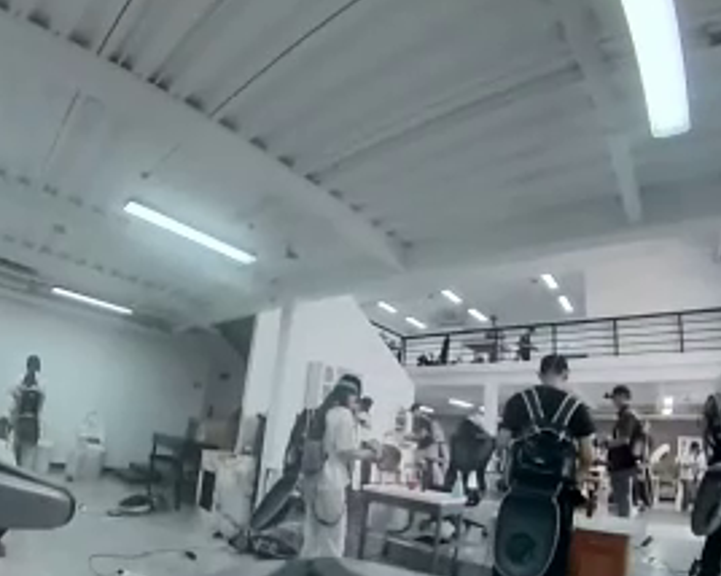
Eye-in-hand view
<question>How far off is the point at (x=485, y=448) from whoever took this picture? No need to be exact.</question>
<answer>Estimated at 143 inches.</answer>
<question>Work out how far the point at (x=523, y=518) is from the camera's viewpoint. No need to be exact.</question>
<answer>Roughly 71 inches.</answer>
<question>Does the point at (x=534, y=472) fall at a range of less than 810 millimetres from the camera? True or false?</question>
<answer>False.</answer>
